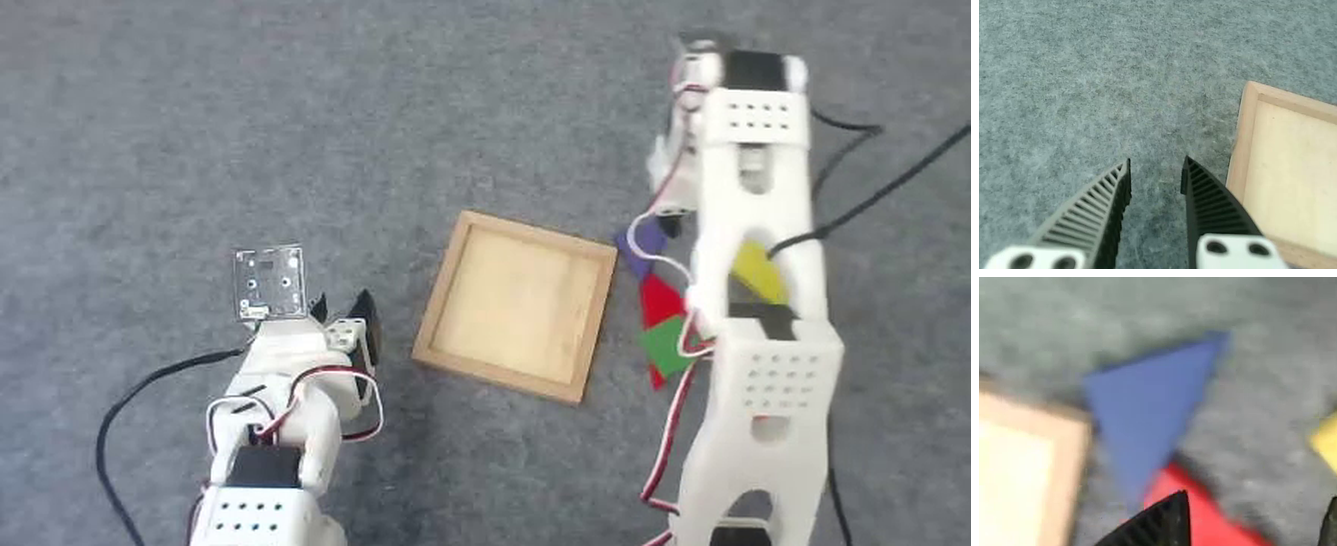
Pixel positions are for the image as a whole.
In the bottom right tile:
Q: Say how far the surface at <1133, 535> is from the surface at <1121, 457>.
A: 0.051 meters
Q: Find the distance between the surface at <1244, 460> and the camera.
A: 0.162 meters
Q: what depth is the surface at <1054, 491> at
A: 0.167 meters
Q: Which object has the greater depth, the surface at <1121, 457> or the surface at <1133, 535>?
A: the surface at <1121, 457>
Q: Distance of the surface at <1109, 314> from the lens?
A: 0.147 meters
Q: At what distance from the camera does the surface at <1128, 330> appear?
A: 0.149 meters
